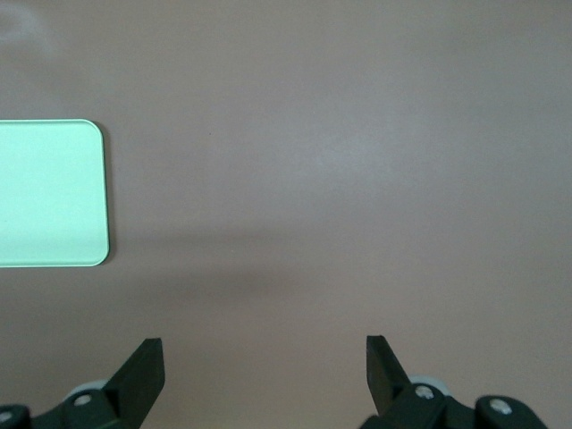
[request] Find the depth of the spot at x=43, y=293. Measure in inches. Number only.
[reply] 25.6
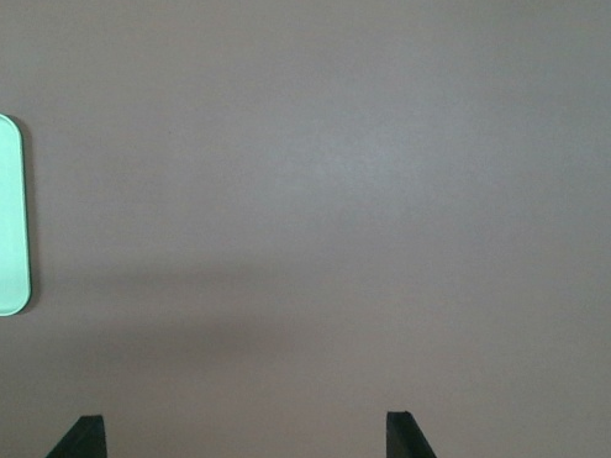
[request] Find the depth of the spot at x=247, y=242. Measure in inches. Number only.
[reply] 24.8
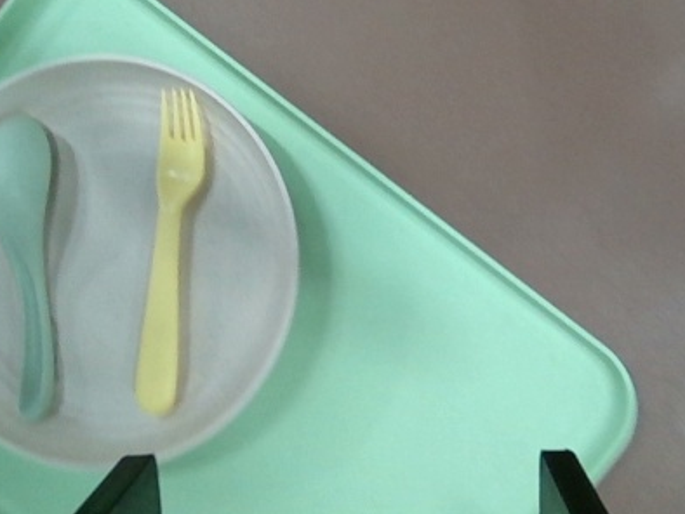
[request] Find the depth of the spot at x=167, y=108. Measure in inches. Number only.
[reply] 13.1
